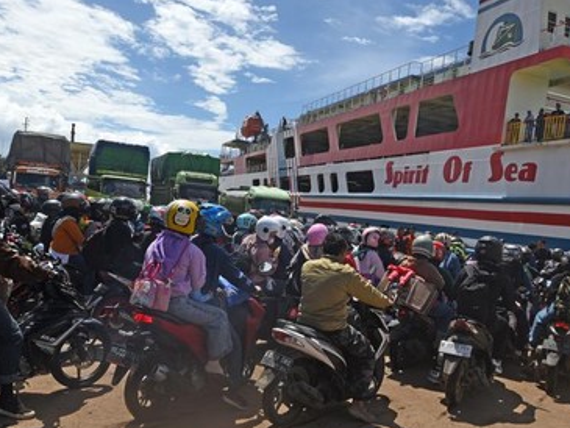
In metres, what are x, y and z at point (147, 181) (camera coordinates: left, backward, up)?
(4.87, -18.15, 1.13)

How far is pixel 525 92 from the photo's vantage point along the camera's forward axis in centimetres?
1531

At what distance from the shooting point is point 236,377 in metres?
4.46

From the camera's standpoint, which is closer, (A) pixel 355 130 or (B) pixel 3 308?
(B) pixel 3 308

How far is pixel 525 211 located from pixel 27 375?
503 inches

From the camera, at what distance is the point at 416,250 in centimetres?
542

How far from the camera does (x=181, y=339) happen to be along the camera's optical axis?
394 cm

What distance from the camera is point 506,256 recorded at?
688cm

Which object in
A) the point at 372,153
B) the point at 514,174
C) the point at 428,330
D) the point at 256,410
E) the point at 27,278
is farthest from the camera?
the point at 372,153

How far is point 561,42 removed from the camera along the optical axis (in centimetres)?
1489

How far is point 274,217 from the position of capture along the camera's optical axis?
6.25 metres

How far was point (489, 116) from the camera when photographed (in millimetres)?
15486

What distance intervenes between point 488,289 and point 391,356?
54.6 inches

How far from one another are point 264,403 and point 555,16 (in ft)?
49.5

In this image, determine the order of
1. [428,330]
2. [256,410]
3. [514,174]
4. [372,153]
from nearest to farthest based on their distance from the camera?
[256,410] → [428,330] → [514,174] → [372,153]

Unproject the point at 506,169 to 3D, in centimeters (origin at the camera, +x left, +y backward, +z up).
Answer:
(-587, -1462, 120)

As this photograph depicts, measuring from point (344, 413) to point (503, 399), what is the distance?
1.84 meters

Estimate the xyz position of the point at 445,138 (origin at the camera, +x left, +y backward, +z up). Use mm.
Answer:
(-4920, -16760, 2353)

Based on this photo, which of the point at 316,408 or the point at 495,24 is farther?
the point at 495,24

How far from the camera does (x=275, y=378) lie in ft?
13.1

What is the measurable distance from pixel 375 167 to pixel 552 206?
7.53 metres

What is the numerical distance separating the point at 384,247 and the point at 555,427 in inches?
111

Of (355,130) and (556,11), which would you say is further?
(355,130)
